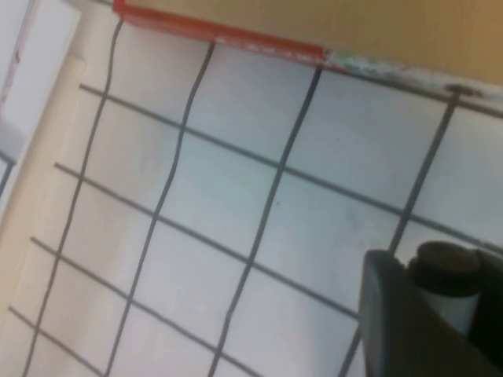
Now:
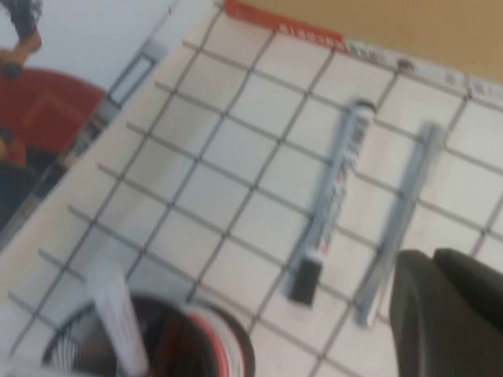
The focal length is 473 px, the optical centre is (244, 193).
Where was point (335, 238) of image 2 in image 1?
out of view
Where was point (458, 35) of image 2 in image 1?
out of view
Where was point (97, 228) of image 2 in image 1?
out of view
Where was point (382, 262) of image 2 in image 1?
out of view
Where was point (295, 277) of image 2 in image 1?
out of view
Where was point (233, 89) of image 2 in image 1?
[162, 159]
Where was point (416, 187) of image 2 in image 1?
out of view
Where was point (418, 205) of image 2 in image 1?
out of view
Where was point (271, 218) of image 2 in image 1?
out of view
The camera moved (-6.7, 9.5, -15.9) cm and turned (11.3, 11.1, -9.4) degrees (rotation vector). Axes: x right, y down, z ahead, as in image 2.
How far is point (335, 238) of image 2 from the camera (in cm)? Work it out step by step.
Match in image 1: out of view, so can't triangulate
Estimated depth ≈ 31.3 cm
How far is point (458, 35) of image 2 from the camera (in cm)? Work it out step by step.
Match in image 1: out of view, so can't triangulate
Estimated depth ≈ 30.4 cm
